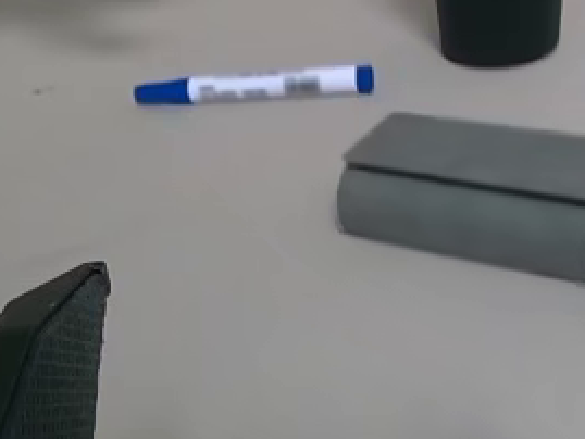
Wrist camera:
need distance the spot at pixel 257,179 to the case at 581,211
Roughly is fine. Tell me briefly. Just about 145 mm.
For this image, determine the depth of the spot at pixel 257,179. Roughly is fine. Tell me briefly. Looks like 369 mm.
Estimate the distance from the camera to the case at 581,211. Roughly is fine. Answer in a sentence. It's 274 mm away.
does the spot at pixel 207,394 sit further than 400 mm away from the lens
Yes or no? No.
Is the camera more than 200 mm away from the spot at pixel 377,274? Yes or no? Yes.
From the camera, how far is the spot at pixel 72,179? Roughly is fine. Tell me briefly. 398 mm from the camera.
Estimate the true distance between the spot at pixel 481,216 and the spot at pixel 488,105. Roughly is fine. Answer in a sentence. They're about 121 mm apart.
